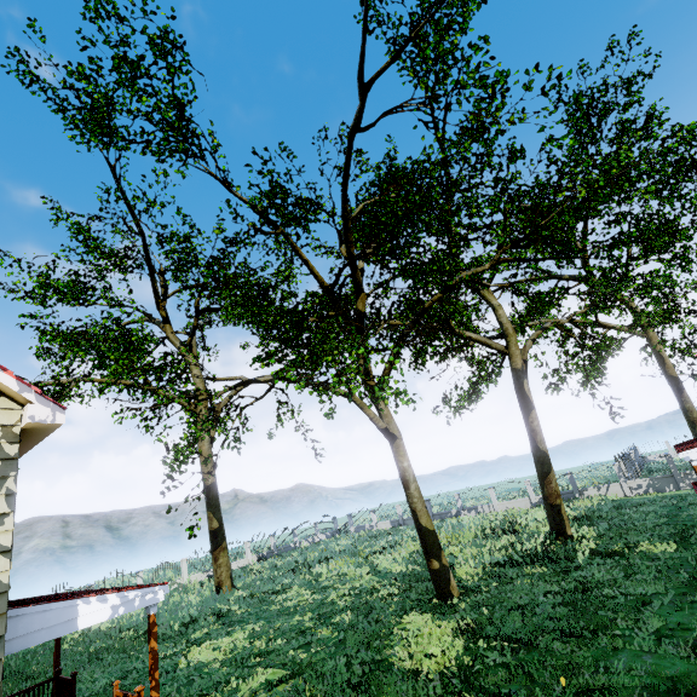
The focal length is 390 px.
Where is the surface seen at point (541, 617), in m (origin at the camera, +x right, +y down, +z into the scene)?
(5.14, 7.20, 10.47)

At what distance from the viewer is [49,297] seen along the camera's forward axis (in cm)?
2719

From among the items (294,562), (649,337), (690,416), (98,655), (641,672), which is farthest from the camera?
(649,337)

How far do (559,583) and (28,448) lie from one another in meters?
15.3

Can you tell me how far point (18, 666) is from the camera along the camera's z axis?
1618cm

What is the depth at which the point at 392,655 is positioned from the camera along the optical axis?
9.99m

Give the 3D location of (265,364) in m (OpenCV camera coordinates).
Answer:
(-2.57, 0.50, 11.78)

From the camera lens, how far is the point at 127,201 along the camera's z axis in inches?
879

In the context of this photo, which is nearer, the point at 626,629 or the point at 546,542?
the point at 626,629

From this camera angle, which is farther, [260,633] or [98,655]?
[98,655]

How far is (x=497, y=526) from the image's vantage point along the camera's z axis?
22.9m

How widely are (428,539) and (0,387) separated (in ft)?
44.7

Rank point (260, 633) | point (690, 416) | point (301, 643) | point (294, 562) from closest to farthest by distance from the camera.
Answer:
point (301, 643)
point (260, 633)
point (294, 562)
point (690, 416)

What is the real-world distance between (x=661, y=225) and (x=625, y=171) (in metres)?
31.8

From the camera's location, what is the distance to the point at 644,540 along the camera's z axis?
1569 cm

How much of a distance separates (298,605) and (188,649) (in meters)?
4.68

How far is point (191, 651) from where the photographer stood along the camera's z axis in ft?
44.6

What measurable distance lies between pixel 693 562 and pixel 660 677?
735 cm

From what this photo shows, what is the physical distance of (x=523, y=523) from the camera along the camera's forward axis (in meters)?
25.4

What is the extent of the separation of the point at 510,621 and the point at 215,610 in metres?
15.2

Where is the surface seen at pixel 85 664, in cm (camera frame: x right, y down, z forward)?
(-1050, 1259, 1487)

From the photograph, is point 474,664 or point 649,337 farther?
point 649,337

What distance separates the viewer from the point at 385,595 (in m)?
15.8
